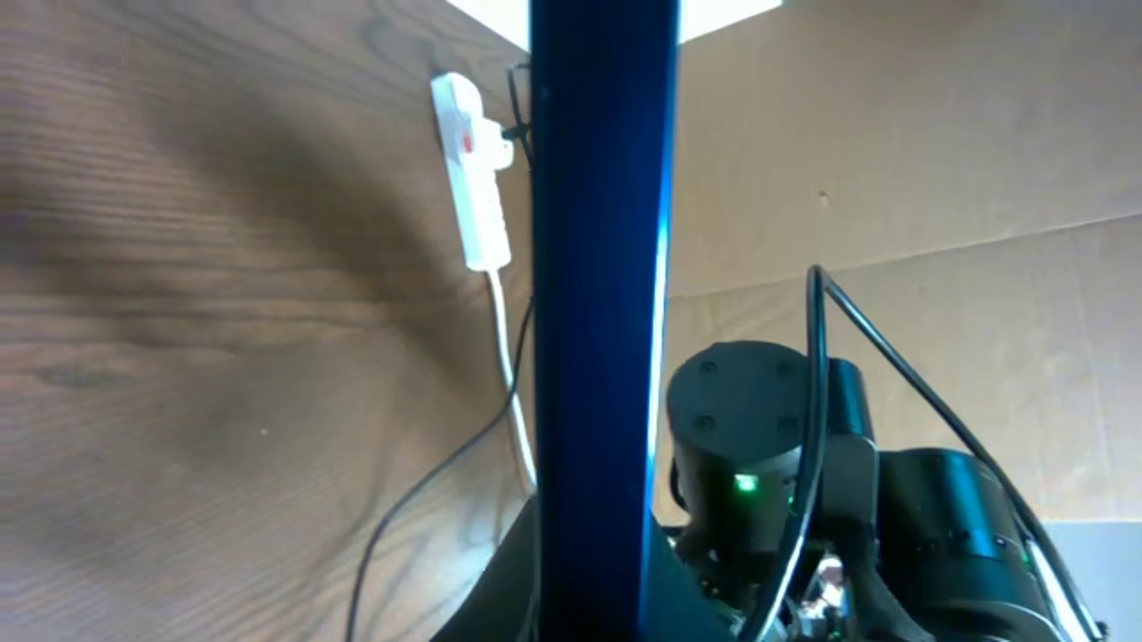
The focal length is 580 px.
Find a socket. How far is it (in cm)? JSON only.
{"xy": [468, 170], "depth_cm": 60.3}
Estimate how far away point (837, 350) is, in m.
0.893
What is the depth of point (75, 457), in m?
0.275
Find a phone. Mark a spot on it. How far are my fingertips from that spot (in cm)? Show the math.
Where the fingertips would meet: pixel (569, 526), depth ≈ 9.5 cm
Phone: pixel (605, 268), depth ≈ 5.3 cm
Forward = object depth - fingertip depth = 5.3 - 9.5 = -4.2 cm
Right of the fingertips ≈ 0.4 cm
Down from the fingertips ≈ -3.9 cm
Total distance = sqrt(forward^2 + right^2 + down^2) = sqrt((-4.2)^2 + 0.4^2 + (-3.9)^2) = 5.7 cm
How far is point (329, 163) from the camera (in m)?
0.459
